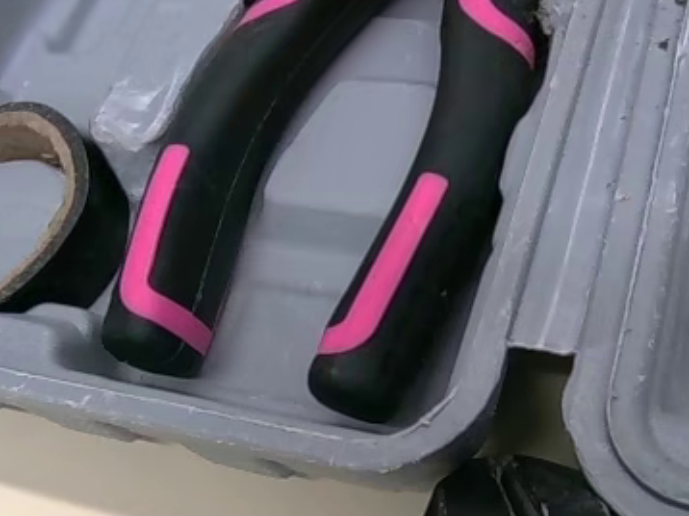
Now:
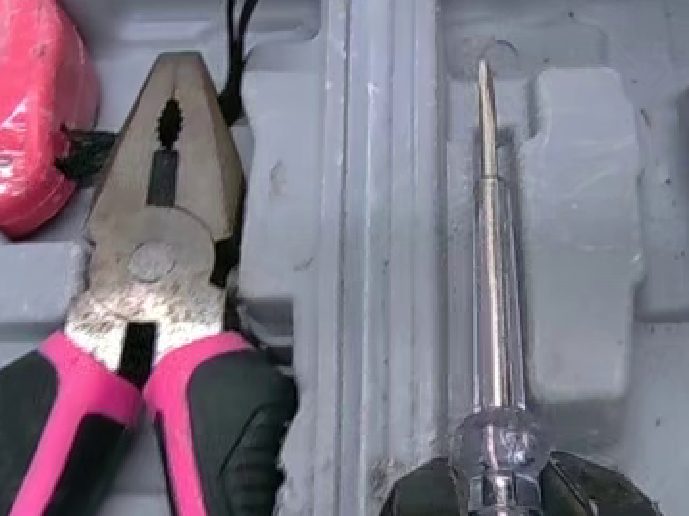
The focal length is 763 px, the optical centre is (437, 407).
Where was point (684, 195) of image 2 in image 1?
out of view
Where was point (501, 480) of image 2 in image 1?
out of view
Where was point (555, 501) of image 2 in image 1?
out of view
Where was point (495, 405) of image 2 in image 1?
out of view
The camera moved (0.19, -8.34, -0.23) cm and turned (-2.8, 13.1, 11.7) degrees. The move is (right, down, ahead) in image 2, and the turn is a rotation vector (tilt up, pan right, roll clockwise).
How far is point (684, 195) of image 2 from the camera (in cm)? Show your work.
Match in image 1: out of view, so can't triangulate
Depth by eye ~ 12.4 cm
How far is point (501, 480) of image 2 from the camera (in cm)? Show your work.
Match in image 1: out of view, so can't triangulate
Depth by eye ~ 9.7 cm
